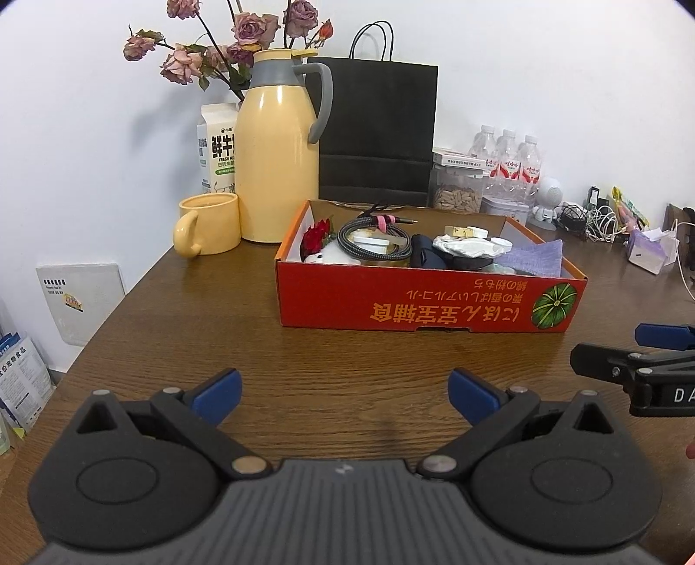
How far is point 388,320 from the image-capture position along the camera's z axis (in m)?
0.307

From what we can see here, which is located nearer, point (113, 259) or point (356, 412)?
point (356, 412)

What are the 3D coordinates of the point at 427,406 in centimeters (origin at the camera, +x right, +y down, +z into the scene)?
(6.3, 8.9, 23.4)

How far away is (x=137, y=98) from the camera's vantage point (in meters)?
0.574

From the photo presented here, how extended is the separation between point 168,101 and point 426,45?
0.613m

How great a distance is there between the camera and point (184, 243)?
0.404 metres

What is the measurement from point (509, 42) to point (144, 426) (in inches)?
36.31

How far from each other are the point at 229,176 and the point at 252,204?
0.367 feet

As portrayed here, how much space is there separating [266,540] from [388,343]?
0.878 feet

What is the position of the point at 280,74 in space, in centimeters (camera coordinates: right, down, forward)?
(-9.8, -32.3, 40.2)

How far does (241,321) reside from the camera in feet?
1.056

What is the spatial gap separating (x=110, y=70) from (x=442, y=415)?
38.91 inches

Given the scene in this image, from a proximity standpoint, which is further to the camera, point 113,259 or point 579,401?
point 113,259

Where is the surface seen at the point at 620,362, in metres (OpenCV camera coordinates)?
(0.174, 0.046, 0.147)

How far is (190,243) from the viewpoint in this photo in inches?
16.38

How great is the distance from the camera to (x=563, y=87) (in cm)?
59.3

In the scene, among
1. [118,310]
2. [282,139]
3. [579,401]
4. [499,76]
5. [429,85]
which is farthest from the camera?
[499,76]

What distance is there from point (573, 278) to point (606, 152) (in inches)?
29.67

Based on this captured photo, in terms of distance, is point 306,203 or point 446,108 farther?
point 446,108

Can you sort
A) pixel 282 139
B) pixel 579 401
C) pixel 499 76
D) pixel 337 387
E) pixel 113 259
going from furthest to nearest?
pixel 113 259
pixel 499 76
pixel 282 139
pixel 337 387
pixel 579 401

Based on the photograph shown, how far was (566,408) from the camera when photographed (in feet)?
0.248

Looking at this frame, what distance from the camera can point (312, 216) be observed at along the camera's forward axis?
485 mm

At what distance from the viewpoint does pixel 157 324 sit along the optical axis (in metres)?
0.309
